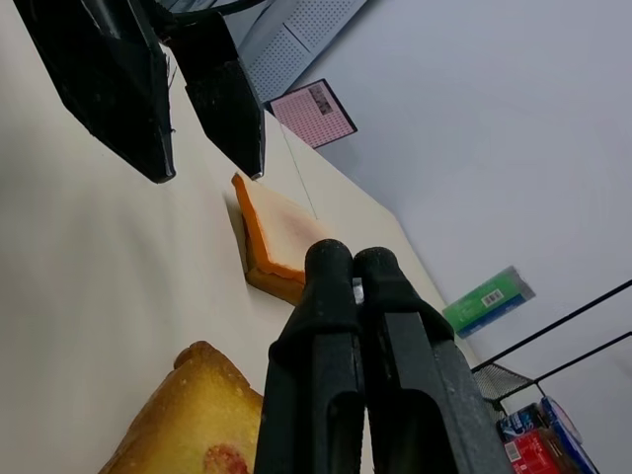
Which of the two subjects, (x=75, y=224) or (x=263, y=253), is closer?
(x=75, y=224)

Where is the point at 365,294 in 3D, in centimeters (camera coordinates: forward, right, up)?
(8.1, 1.2, -1.2)

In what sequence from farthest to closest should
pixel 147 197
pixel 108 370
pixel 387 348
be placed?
pixel 147 197 > pixel 108 370 > pixel 387 348

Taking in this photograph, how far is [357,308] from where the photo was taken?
0.075m

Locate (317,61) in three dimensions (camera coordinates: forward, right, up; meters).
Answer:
(1.369, 0.024, 0.620)

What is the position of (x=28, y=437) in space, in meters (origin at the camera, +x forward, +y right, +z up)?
(0.134, -0.099, -0.070)

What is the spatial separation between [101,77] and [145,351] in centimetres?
13.6

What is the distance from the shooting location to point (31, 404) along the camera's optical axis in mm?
141

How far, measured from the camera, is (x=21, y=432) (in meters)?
0.134

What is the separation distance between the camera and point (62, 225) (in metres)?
0.198

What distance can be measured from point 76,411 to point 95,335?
1.36 inches

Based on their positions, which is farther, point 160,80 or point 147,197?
point 147,197

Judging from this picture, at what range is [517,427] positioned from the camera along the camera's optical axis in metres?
0.446

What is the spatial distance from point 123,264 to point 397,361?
190 millimetres

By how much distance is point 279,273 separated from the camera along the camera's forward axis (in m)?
0.282

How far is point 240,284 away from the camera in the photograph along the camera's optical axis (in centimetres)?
27.9

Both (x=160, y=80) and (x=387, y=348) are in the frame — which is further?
(x=160, y=80)

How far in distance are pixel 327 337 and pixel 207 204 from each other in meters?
0.267

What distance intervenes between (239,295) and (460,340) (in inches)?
18.52

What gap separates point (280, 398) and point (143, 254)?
7.50 inches

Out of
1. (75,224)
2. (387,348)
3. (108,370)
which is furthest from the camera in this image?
(75,224)

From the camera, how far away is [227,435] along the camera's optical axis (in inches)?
7.02

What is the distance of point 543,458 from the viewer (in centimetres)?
38.6
